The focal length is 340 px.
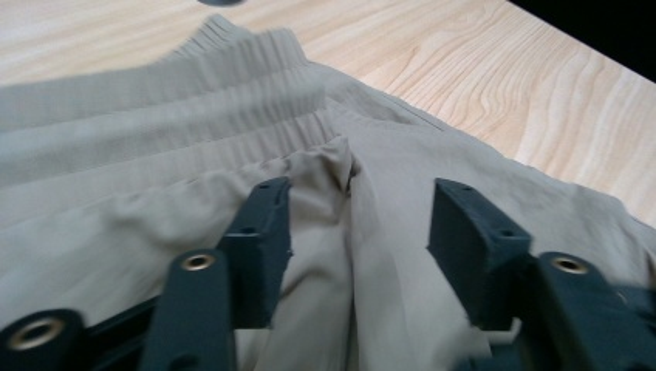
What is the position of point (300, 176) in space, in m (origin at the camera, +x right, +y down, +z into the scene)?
(-0.016, -0.005, 0.193)

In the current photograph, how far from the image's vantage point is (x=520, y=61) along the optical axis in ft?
0.99

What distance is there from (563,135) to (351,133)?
6.63 inches

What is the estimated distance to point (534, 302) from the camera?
0.07 meters

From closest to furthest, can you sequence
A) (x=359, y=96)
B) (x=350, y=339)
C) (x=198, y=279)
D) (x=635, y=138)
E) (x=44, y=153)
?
1. (x=198, y=279)
2. (x=350, y=339)
3. (x=44, y=153)
4. (x=359, y=96)
5. (x=635, y=138)

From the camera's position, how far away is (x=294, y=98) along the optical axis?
0.22 metres

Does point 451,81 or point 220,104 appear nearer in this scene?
point 220,104

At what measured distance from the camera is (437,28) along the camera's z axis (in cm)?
30.7

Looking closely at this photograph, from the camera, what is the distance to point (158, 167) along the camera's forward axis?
191 mm

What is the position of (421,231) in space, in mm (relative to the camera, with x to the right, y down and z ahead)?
(51, 25, 185)

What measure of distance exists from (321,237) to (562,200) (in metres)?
0.16

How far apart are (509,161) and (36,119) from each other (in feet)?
0.96

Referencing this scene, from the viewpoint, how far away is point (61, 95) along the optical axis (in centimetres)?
19.9

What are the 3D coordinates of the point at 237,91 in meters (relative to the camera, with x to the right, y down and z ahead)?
(-0.059, -0.061, 0.219)

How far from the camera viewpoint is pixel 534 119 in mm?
258

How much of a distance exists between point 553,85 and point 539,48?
0.177 feet

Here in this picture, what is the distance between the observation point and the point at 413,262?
173 mm

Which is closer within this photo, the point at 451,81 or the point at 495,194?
the point at 495,194

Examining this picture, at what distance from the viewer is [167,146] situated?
0.20 m

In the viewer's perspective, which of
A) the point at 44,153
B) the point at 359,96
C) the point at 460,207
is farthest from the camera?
the point at 359,96

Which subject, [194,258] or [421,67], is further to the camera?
[421,67]

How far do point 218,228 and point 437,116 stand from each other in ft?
0.55

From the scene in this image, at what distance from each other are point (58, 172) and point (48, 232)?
36 mm
